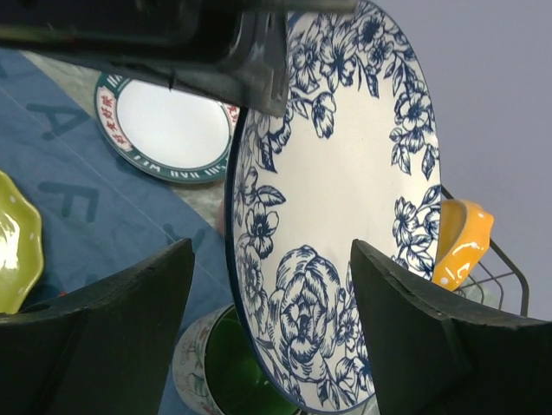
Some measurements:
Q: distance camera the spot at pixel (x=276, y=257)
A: Approximately 15.2cm.
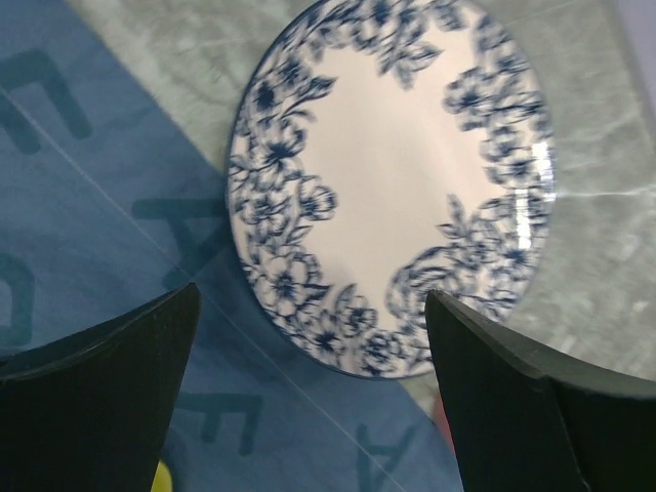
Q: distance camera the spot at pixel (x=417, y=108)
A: Approximately 23.6cm.
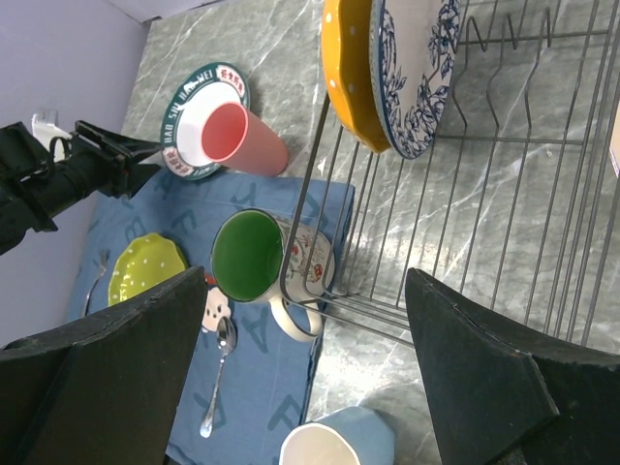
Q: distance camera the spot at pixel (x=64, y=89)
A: Approximately 72.0cm.
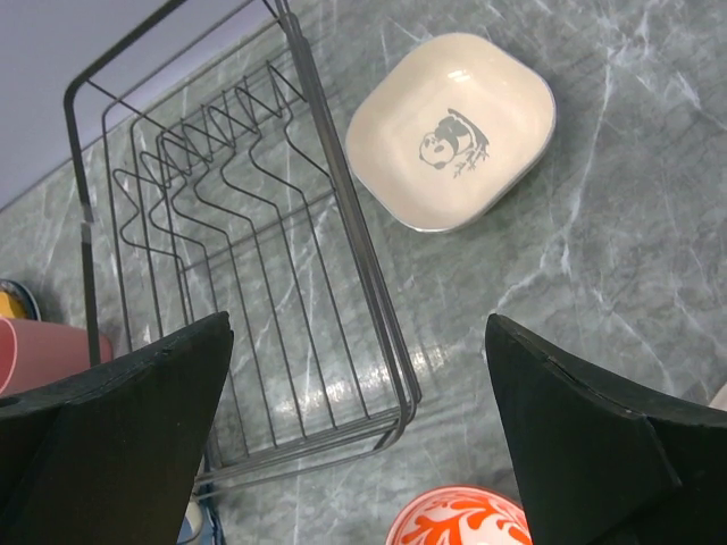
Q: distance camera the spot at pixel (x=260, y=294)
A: Approximately 43.5cm.
